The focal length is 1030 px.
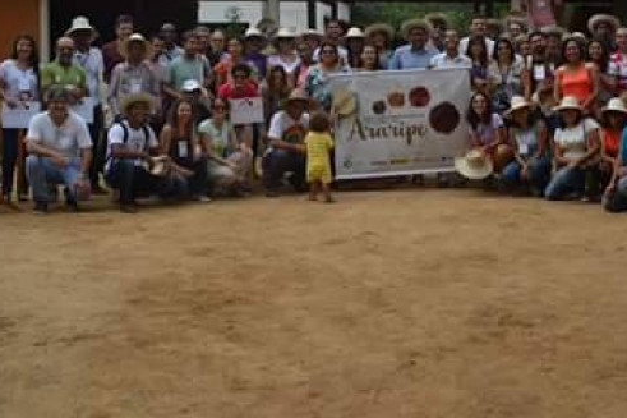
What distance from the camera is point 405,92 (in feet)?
32.7

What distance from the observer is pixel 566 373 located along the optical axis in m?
4.45

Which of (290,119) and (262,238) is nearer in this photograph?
(262,238)

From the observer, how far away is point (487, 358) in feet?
15.4

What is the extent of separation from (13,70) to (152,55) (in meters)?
1.32

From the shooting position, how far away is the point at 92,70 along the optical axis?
32.0 ft

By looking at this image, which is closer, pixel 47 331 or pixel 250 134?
pixel 47 331

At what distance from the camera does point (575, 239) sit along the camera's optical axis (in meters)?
7.32

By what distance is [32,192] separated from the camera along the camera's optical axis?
9.04 m

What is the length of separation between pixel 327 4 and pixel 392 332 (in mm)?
13932

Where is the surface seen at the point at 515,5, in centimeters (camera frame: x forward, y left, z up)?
(1316, -264, 266)

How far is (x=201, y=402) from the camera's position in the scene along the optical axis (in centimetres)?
426

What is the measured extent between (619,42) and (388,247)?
3.82 metres

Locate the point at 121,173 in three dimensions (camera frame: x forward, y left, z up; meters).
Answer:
(9.09, 1.64, 0.32)

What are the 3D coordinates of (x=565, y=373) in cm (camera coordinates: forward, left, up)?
(446, -109, -72)

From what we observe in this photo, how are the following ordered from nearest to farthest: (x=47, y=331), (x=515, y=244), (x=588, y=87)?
(x=47, y=331) → (x=515, y=244) → (x=588, y=87)

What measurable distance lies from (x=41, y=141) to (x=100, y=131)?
3.14ft

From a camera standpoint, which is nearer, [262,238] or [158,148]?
[262,238]

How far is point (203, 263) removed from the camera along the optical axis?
22.3 ft

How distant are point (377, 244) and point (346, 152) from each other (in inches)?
116

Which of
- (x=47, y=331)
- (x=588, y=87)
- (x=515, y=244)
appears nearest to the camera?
(x=47, y=331)

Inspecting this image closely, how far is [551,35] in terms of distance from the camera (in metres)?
9.68

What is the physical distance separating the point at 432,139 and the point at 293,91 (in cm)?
146
